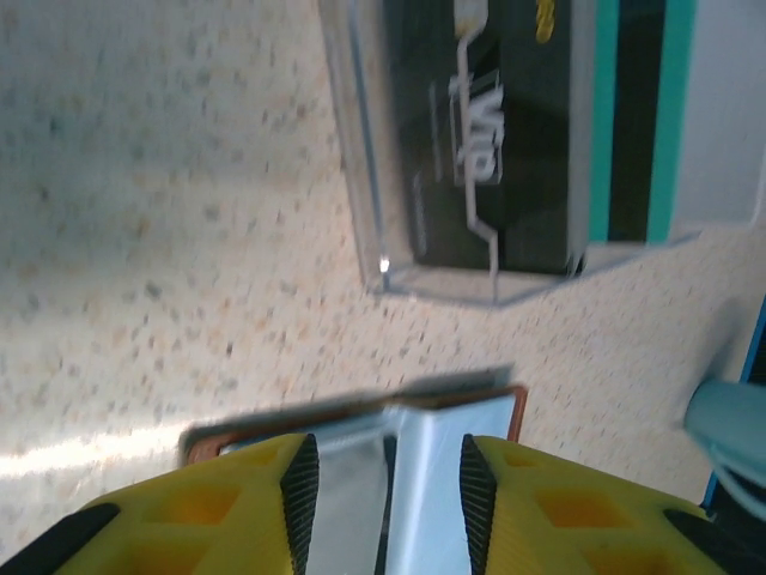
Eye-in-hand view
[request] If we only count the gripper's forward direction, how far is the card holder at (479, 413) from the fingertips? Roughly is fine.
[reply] 9 cm
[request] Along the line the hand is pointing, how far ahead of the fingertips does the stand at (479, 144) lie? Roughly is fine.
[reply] 8 cm
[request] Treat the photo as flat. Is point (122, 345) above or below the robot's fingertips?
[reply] Above
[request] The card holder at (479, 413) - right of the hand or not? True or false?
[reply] True
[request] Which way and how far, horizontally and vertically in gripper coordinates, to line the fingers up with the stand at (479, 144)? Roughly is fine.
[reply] Right by 3 cm / up by 5 cm
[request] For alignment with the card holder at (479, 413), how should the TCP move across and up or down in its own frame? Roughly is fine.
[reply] Right by 4 cm / down by 7 cm
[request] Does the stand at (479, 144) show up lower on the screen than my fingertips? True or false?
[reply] False
